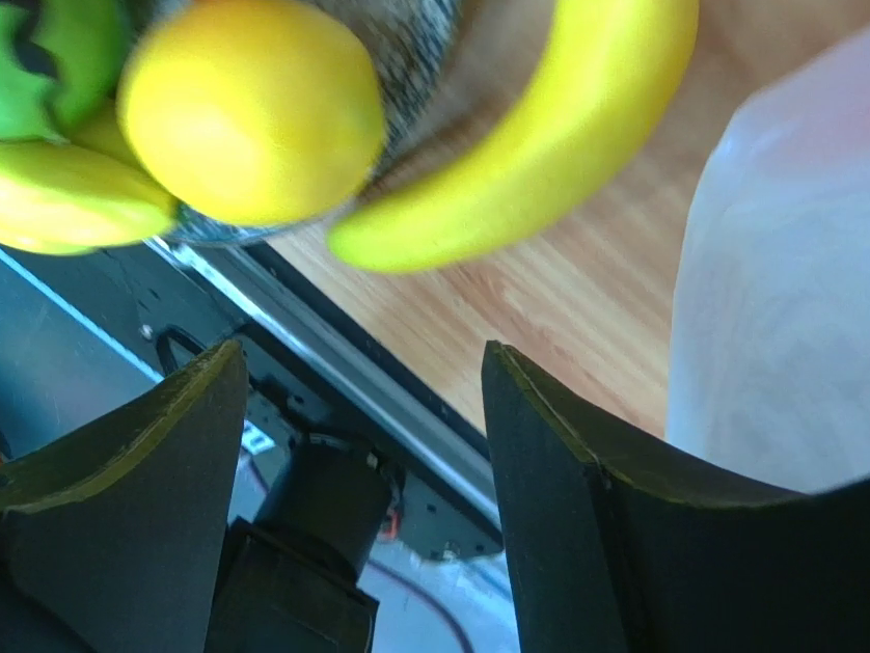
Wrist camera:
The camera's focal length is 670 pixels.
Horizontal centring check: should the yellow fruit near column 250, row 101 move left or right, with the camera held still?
right
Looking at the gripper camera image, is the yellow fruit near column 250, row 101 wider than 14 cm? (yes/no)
no
